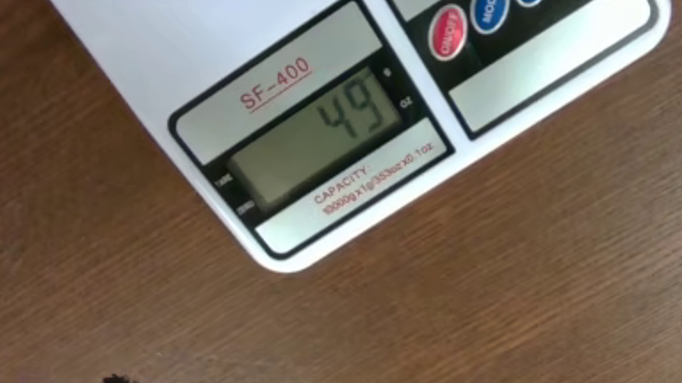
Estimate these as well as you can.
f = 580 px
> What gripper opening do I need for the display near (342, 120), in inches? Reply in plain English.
To grasp the display near (342, 120), the gripper must open about 0.7 in.
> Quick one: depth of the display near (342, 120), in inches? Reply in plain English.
The camera sees the display near (342, 120) at a depth of 6.9 in.
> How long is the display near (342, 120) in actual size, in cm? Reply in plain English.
The longest measurement of the display near (342, 120) is around 5.0 cm.
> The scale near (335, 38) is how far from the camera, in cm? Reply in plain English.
The scale near (335, 38) is at a depth of 16.7 cm.
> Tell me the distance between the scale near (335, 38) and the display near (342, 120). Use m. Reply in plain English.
Taking depth into account, the scale near (335, 38) and the display near (342, 120) are 0.024 m apart.
